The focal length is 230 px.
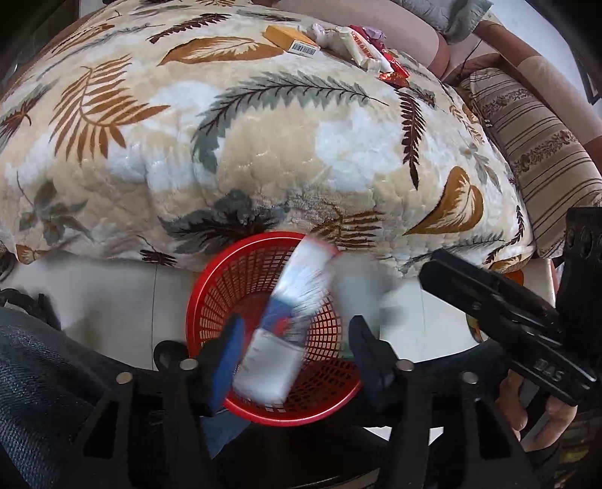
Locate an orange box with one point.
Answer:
(291, 40)

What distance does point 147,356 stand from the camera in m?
0.406

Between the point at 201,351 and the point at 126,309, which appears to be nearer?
the point at 201,351

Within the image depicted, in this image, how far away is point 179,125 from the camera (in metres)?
0.146

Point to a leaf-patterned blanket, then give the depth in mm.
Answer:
(264, 149), 175 mm

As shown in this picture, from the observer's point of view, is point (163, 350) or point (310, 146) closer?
point (310, 146)

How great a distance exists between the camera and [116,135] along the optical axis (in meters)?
0.128

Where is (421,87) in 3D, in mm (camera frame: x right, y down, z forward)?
(298, -410, 376)

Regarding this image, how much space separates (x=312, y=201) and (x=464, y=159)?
0.976 feet

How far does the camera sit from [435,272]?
115 mm

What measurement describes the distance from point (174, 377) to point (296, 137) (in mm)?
191

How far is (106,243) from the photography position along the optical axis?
8.99 inches

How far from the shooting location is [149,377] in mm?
67

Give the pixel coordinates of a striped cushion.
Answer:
(542,149)

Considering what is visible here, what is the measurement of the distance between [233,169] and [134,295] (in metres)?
0.440

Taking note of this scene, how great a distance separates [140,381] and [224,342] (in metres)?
0.042

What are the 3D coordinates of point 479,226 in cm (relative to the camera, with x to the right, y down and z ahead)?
(29.9, -5.4, 29.0)

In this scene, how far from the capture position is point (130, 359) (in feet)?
1.270

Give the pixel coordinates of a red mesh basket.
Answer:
(240, 285)

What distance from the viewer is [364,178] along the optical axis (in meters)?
0.208

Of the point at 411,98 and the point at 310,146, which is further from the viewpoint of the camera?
the point at 411,98
